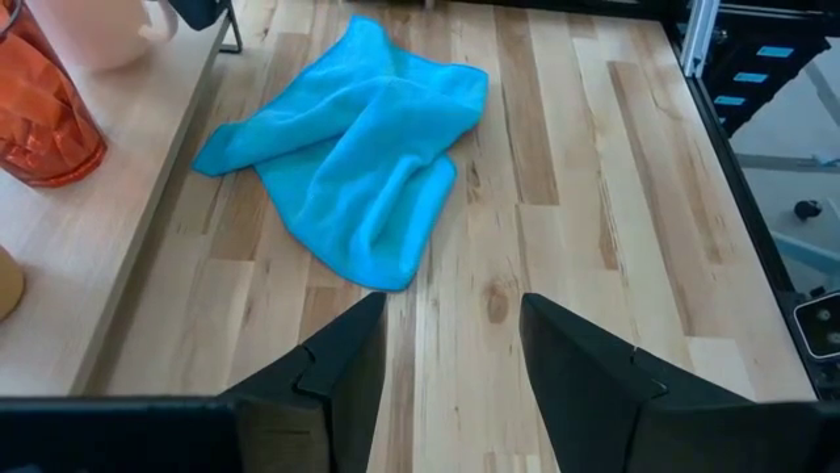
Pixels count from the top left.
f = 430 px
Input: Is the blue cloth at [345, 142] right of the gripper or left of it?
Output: left
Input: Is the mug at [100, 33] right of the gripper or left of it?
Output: left
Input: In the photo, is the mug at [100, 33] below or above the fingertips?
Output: above
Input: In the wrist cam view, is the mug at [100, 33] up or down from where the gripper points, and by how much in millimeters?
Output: up by 95mm
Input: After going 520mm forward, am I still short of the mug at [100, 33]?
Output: no
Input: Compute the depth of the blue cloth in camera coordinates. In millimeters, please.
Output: 376mm
